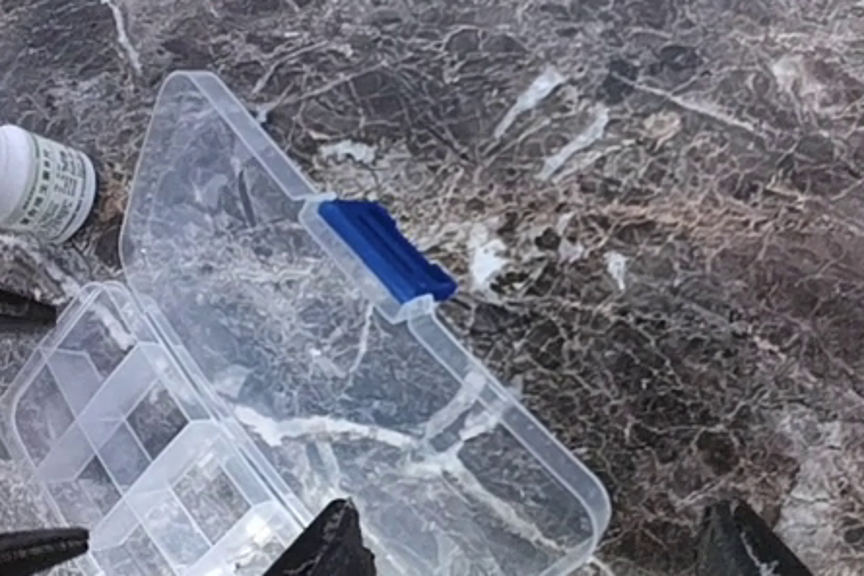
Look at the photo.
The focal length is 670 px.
**Question:** To get the lid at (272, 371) more centred, should the arm rotate the camera a bit right?
A. no B. yes
**Answer:** A

**Question:** Someone sees this photo reflected in a mirror. Which half, right or left, should they look at to find the lid?
A. left B. right
**Answer:** B

**Question:** Should the gripper head left in the camera's view if it wants to get sideways closer to the white-capped bottle at (28, 185)?
A. no B. yes
**Answer:** B

**Question:** Scanning the photo bottom row first and moving up, which gets encountered later, the lid or the blue latch?
A. the lid B. the blue latch
**Answer:** B

**Question:** Would the white-capped bottle at (28, 185) sit on the right once the photo is rotated through 180 degrees?
A. no B. yes
**Answer:** B

